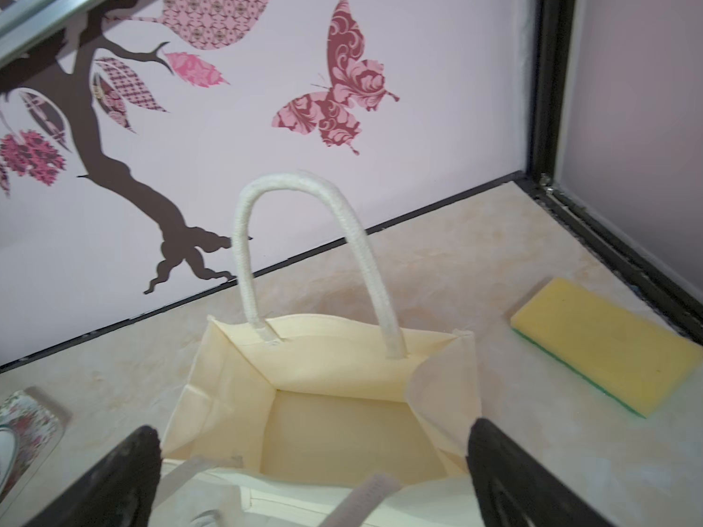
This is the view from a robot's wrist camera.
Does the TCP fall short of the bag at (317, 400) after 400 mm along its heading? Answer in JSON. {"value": false}
